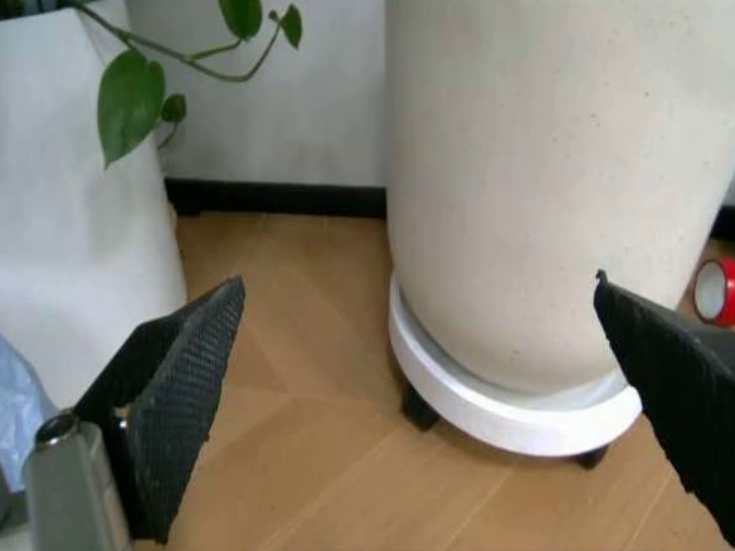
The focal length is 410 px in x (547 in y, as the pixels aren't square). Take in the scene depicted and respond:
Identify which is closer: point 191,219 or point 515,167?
point 515,167

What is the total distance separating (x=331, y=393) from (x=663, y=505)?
0.474 m

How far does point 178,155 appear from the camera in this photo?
101.1 cm

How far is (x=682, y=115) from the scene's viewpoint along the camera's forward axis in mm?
317

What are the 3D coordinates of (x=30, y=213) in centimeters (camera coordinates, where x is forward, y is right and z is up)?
(51.3, -42.0, 5.8)

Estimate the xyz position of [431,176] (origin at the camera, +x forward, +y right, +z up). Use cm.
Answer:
(42.8, 6.7, 7.7)

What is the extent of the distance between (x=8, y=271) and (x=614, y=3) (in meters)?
0.694

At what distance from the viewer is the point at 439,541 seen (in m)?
0.499

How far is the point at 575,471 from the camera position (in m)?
0.553

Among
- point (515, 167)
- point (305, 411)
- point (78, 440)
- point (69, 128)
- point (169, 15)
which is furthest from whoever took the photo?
point (169, 15)

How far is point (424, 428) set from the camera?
0.599 metres

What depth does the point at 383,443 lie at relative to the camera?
23.31 inches

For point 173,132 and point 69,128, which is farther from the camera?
point 173,132

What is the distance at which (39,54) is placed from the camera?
475mm

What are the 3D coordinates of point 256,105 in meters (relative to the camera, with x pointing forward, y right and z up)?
(0.929, -0.250, 0.288)

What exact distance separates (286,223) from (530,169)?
0.725 m

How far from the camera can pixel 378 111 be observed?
2.917 feet

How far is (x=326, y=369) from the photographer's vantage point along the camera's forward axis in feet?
2.261

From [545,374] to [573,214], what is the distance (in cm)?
15.8

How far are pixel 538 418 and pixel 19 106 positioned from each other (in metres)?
0.664

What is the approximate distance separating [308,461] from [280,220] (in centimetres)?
54.2

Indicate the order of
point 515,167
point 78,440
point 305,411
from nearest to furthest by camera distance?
point 78,440 → point 515,167 → point 305,411

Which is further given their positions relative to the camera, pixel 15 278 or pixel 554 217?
pixel 15 278
